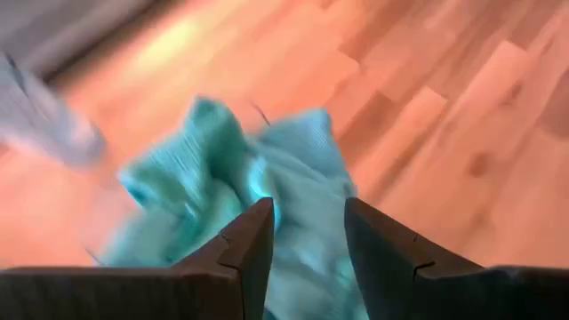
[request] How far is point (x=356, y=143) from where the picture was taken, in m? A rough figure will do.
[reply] 0.35 meters.
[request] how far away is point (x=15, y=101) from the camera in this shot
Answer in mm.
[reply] 231 millimeters.
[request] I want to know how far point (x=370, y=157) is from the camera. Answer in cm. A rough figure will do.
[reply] 35 centimeters.
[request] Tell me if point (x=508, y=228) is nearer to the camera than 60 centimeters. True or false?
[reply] True.
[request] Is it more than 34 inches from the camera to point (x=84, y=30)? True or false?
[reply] False.
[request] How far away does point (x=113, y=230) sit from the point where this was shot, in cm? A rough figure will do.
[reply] 31 centimeters.
